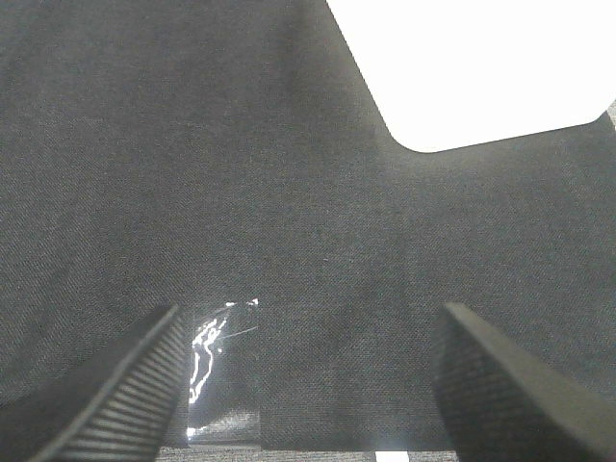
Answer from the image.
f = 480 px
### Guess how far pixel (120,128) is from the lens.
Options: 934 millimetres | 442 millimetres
442 millimetres

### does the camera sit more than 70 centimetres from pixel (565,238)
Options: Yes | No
No

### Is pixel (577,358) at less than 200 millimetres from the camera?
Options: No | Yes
No

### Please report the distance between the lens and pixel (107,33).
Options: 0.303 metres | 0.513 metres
0.513 metres

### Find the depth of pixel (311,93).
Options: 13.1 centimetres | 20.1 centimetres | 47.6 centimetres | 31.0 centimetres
47.6 centimetres

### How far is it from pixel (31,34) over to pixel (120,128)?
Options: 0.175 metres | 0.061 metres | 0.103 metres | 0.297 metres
0.175 metres

